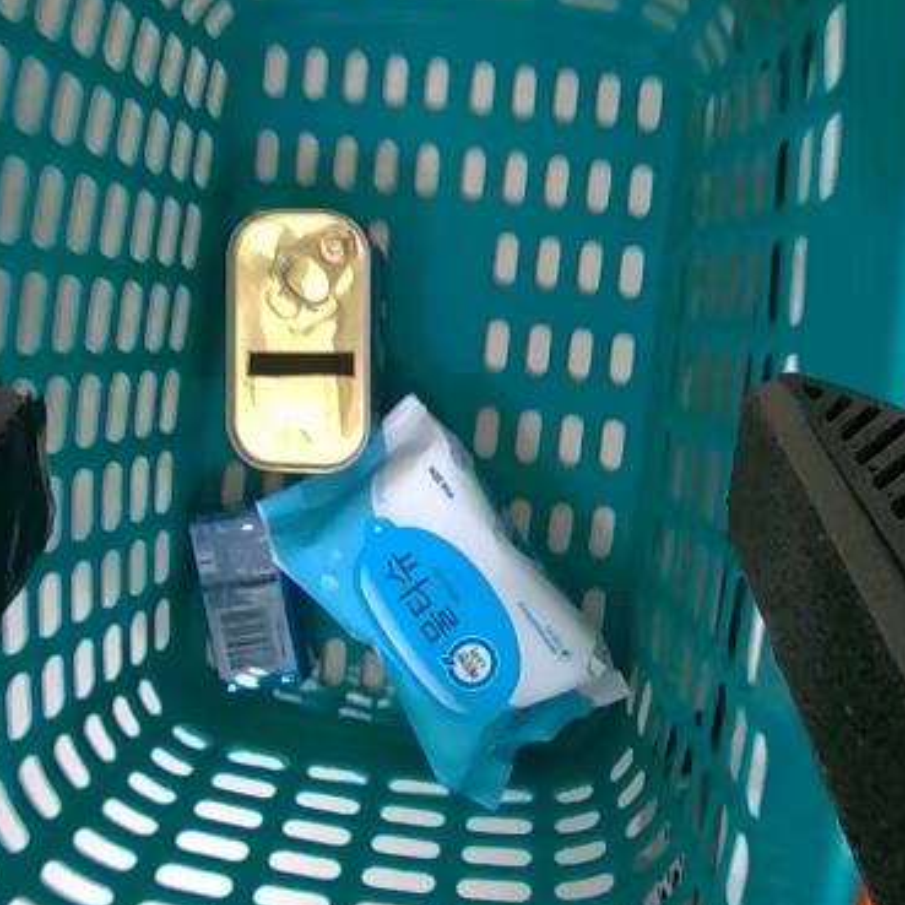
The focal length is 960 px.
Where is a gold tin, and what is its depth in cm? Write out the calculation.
Pixel: (302, 342)
Opposite edges: (299, 209), (299, 474)
Apparent size = 474 - 209 = 265 px
Actual size ~ 10.4 cm
Depth = focal length * actual size / apparent size = 960 * 10.4 / 265 = 37.7 cm
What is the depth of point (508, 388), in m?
0.417
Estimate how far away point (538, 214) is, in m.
0.415
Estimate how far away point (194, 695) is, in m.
0.412
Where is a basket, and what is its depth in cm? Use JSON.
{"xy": [506, 18], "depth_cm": 41.2}
